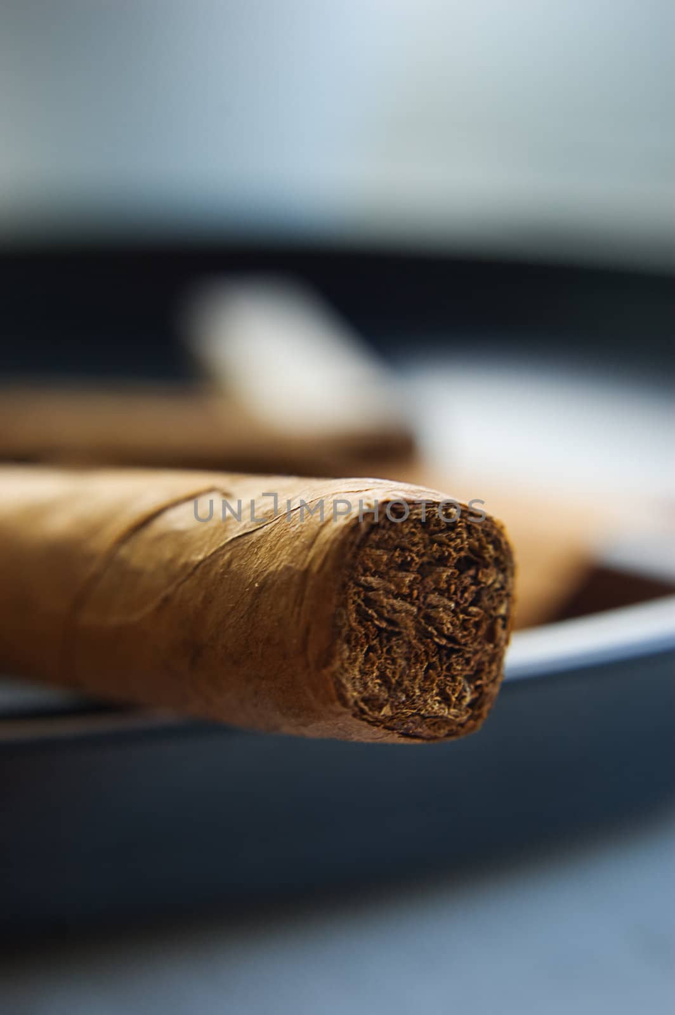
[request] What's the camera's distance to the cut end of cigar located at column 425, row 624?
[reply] Somewhere near 12.5 centimetres.
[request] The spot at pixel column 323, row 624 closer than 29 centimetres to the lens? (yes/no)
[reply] Yes
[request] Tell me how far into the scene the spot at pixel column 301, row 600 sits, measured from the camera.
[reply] It's 12.4 centimetres away.
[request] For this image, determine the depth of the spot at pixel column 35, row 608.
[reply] Maybe 14.8 centimetres.
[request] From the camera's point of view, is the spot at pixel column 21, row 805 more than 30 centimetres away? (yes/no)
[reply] No
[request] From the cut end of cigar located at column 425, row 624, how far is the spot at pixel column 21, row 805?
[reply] I get 4.4 centimetres.
